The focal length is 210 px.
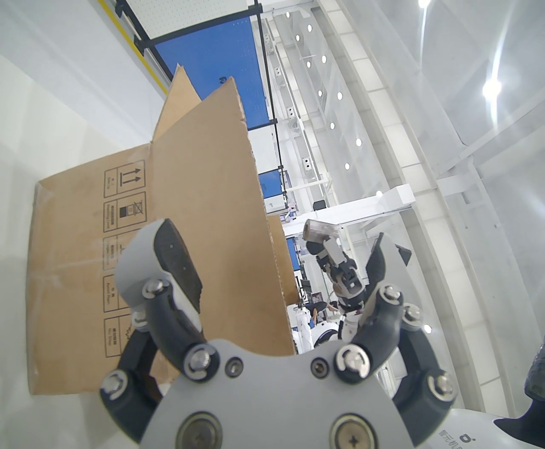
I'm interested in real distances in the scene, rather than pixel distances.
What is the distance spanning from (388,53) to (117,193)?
8.854 metres

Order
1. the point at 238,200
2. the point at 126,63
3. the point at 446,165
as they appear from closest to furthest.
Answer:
the point at 238,200 < the point at 126,63 < the point at 446,165

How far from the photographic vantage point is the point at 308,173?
7890 millimetres

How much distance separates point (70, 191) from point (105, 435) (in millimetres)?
290

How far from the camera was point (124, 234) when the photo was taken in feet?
0.616

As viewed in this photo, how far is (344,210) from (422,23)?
5503 mm

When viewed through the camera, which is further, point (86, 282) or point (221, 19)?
point (221, 19)

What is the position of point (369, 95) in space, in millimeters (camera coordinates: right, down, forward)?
(2971, -4211, 6488)

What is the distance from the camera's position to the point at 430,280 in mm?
6302

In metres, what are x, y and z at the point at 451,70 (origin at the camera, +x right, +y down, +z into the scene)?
(4.268, -3.820, 4.573)

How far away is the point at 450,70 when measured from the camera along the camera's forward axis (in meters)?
4.588

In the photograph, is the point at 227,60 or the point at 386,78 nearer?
the point at 227,60

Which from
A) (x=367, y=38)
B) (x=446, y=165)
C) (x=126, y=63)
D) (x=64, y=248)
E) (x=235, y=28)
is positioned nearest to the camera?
(x=64, y=248)

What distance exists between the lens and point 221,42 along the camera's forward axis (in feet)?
6.268

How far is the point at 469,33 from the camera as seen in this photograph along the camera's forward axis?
150.62 inches

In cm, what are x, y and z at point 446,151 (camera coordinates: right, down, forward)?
(466.0, -202.6, 541.5)

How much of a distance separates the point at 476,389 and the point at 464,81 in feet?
26.718

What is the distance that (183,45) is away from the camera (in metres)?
1.863

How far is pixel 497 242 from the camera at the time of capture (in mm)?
4721

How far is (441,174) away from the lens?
5763 millimetres

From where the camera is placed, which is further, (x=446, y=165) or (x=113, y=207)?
(x=446, y=165)

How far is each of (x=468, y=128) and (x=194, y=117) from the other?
690.7 cm

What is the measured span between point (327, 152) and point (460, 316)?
6.877m
